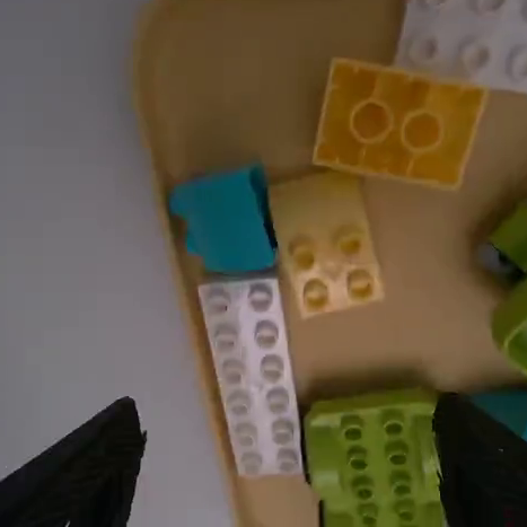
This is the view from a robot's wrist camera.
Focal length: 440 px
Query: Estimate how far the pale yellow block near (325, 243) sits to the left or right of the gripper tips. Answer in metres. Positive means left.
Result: -0.013
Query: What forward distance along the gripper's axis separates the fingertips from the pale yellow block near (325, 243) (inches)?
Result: 2.9
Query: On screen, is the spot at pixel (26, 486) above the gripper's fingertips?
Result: no
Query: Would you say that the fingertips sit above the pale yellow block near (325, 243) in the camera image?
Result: no
